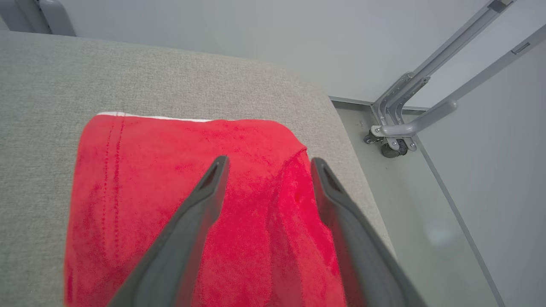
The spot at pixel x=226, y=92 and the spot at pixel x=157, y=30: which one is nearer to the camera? the spot at pixel x=226, y=92
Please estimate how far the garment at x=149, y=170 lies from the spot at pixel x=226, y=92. 0.115 metres
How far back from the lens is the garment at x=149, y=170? 0.141 metres
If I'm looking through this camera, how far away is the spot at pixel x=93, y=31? 0.431 metres
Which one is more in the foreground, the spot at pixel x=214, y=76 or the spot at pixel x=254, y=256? the spot at pixel x=254, y=256
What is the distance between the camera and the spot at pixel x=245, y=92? 0.231 metres
